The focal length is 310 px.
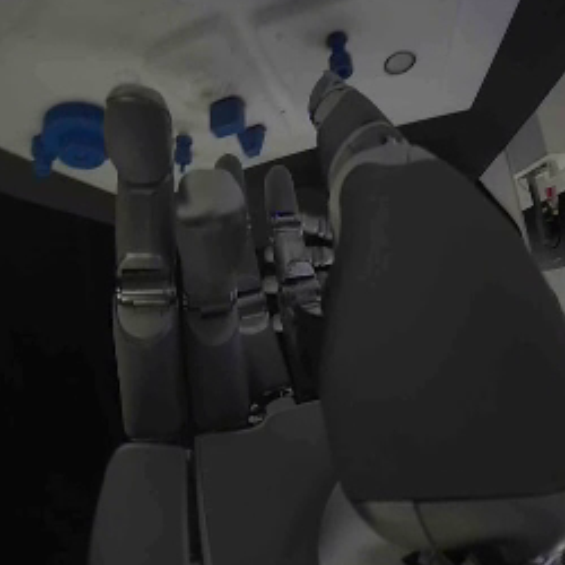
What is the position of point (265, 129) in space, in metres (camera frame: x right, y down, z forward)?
(-0.016, -0.095, 0.227)

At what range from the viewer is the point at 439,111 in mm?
233

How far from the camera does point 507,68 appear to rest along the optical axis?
0.171 metres

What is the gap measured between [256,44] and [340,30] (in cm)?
4.7

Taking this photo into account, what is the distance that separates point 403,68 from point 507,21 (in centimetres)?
7.7

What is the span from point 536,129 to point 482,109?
1271mm

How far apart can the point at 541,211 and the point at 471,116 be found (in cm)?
142.5

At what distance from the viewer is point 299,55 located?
15.7cm

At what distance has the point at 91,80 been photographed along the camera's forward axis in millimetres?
143

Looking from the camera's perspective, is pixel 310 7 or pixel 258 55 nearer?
pixel 310 7

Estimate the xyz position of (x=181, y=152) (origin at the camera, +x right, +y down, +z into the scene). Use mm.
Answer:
(-75, -72, 209)

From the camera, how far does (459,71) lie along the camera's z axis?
0.176m

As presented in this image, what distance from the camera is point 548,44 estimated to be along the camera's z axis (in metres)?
0.139

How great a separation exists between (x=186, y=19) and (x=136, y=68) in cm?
4.3

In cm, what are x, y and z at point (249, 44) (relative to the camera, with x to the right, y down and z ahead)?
(-2.2, -10.3, 14.6)

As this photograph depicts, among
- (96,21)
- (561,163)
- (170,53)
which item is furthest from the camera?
(561,163)

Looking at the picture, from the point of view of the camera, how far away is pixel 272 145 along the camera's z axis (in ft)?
0.855

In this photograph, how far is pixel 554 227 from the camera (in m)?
1.095

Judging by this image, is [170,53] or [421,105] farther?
[421,105]

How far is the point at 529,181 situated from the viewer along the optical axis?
117.2cm

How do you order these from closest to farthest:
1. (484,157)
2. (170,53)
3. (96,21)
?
(96,21), (170,53), (484,157)

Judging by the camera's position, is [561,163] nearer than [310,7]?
No

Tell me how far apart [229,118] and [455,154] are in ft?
1.047
